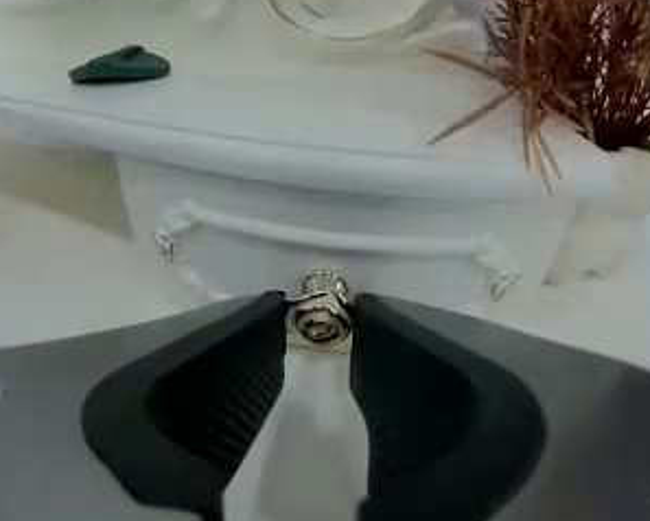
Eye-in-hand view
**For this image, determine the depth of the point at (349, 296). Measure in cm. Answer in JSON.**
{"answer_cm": 12.1}

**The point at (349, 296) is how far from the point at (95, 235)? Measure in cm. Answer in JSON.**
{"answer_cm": 16.0}

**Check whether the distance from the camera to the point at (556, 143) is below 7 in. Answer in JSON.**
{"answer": true}

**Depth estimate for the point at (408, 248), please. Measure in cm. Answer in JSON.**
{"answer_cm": 11.1}

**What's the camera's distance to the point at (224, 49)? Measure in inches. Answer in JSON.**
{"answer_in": 7.0}

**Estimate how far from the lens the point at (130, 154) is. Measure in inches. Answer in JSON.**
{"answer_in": 4.1}

